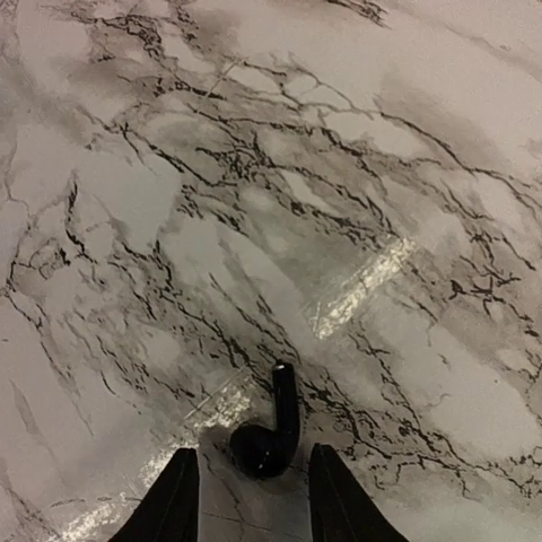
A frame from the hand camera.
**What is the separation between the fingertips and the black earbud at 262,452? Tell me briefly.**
Roughly 0.2 inches.

